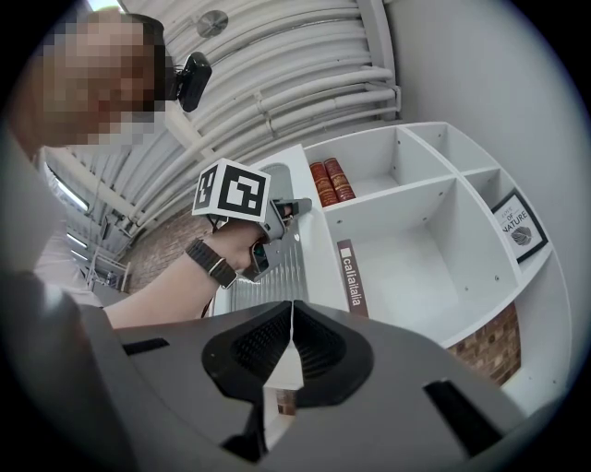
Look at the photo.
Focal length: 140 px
Prompt: Point to a brown book.
Response: [349, 276]

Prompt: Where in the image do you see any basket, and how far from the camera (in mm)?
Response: I can't spot any basket.

